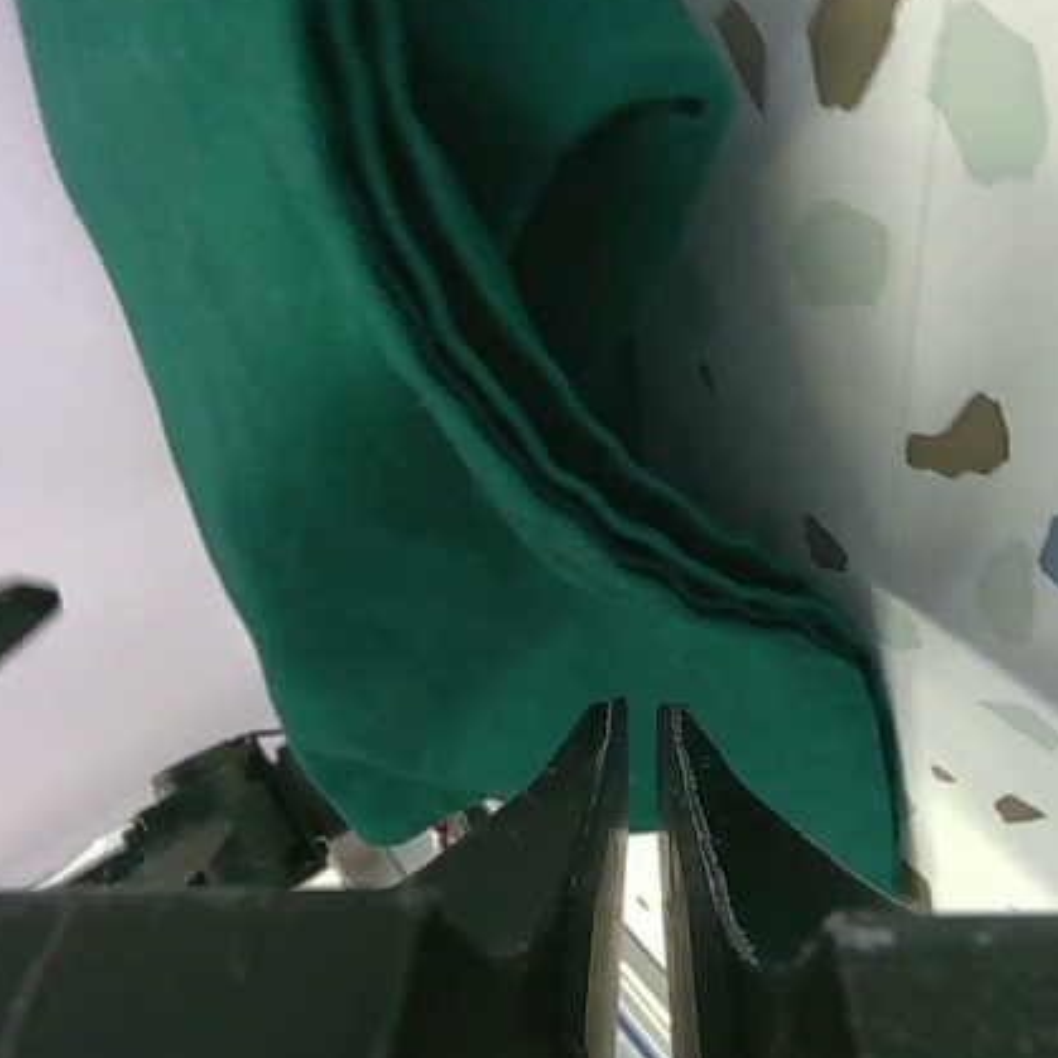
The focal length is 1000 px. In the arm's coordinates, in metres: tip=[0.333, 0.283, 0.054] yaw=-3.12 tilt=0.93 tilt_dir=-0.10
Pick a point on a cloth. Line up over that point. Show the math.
Cloth: at (385, 210)
Where the gripper would land: (839, 606)
Gap right in the picture ~ -0.047 m
Gap up in the picture ~ 0.064 m
Picture right, in the arm's axes = (cos(yaw), sin(yaw)) = (cos(-3.12), sin(-3.12)) = (-1.000, -0.022)
Picture up, in the arm's axes = (-sin(yaw), cos(yaw)) = (0.022, -1.000)
Move = gap right * picture right + gap up * picture up = -0.047 * (-1.000, -0.022) + 0.064 * (0.022, -1.000) = (0.048, -0.063) m
Goal = tip + move = (0.333, 0.283) + (0.048, -0.063) = (0.381, 0.220) m
Length of the move = sqrt(0.048**2 + (-0.063)**2) = 0.079 m
Lined up already (within 0.02 m)? 0.079 >= 0.02, so no
